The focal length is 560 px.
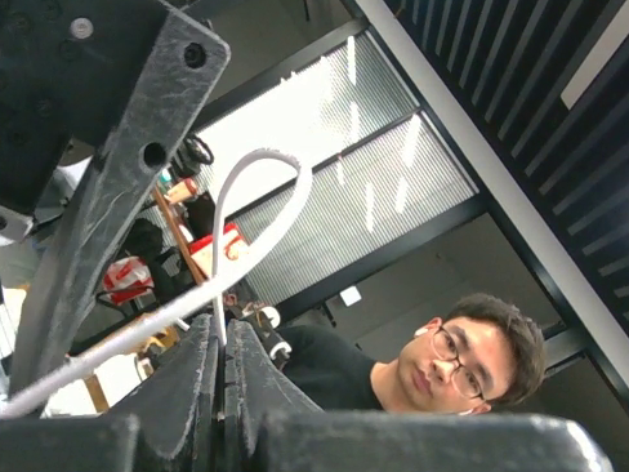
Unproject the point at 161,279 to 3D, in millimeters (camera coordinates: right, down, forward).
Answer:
(-1110, 313, 3924)

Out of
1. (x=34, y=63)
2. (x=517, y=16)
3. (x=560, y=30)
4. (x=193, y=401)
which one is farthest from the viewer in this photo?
(x=517, y=16)

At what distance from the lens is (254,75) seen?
408.3 cm

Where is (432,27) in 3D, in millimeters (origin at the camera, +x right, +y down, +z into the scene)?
(706, -1278, 3619)

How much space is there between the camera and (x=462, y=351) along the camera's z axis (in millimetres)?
973

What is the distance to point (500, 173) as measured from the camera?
3.73 metres

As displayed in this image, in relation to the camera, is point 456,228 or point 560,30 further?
point 456,228

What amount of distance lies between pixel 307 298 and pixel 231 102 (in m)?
1.48

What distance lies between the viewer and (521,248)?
12.093 ft

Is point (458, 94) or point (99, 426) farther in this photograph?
point (458, 94)

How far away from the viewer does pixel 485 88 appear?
3472mm

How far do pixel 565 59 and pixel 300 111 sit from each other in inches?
68.19

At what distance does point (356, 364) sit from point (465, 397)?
0.24 meters

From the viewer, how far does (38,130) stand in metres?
0.17

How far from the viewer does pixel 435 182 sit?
3.96 meters

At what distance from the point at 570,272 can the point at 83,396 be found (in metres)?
3.23

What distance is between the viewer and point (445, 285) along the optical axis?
402.9 cm

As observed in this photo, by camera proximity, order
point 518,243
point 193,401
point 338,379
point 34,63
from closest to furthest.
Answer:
1. point 193,401
2. point 34,63
3. point 338,379
4. point 518,243

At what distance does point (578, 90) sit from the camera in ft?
9.06

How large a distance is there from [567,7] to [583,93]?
0.44m

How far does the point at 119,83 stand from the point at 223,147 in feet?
12.77

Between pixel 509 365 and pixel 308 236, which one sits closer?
pixel 509 365

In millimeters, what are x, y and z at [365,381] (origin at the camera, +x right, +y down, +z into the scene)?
(97, 287, 1119)
